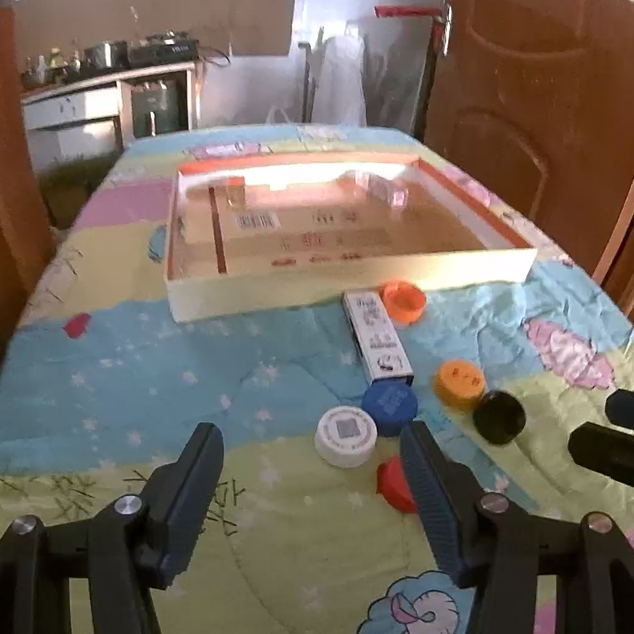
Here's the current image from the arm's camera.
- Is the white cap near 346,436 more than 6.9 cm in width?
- no
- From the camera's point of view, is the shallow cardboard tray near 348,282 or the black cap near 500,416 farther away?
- the shallow cardboard tray
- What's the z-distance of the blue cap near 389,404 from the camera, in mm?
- 188 mm
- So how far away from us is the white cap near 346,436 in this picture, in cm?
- 17.5 cm
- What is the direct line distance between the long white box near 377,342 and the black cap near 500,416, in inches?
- 3.3 in
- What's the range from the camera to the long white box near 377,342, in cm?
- 22.3 cm
